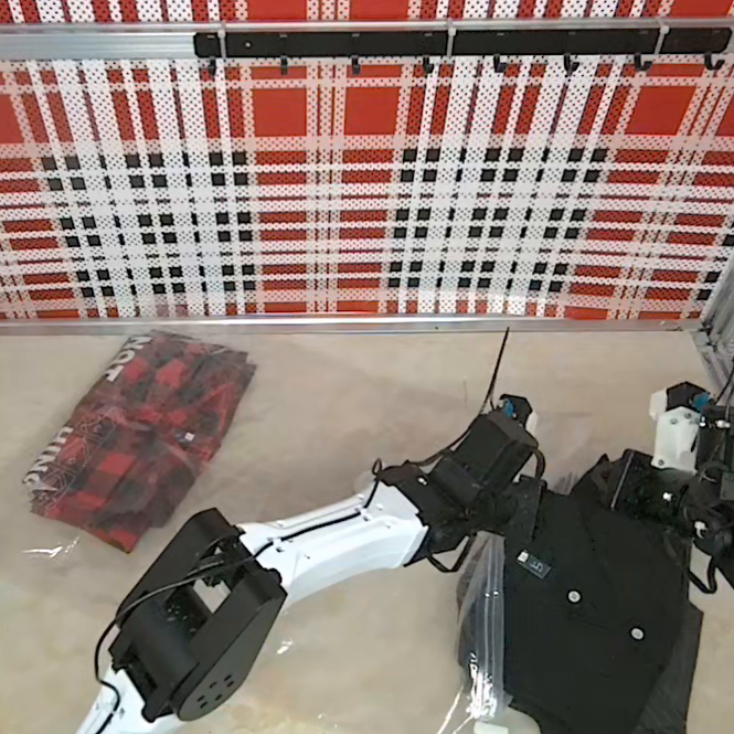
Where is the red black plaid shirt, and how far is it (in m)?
(119, 460), 1.039 m
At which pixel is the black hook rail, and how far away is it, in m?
(645, 45), 0.904 m
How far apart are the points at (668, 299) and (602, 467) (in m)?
0.48
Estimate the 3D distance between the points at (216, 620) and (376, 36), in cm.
66.7
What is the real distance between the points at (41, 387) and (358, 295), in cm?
50.0
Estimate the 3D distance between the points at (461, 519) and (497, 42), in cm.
54.0
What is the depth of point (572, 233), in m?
1.18
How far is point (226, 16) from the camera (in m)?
0.92
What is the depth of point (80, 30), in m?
0.92
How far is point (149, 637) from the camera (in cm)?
57.8
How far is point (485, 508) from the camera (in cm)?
78.6
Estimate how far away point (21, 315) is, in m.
1.28
